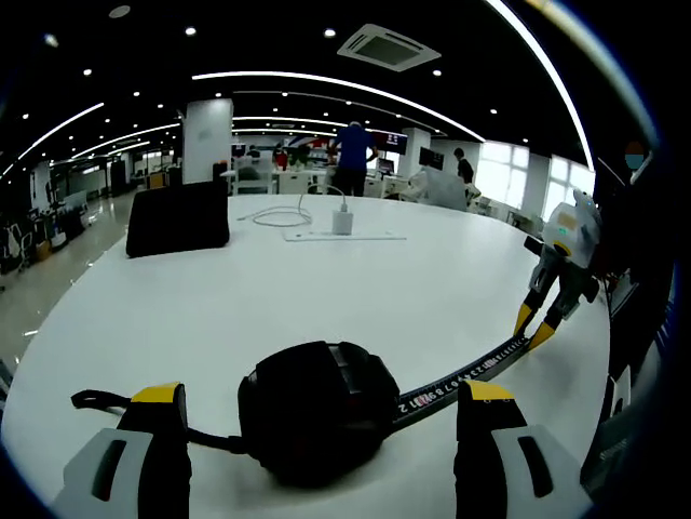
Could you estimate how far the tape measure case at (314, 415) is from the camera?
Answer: 3.2 inches
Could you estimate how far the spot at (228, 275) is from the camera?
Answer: 12.4 inches
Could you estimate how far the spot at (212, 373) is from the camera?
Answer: 6.5 inches
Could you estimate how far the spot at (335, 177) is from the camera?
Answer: 119.0 inches
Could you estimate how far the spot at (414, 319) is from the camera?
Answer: 10.3 inches
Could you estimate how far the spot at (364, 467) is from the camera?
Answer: 4.4 inches
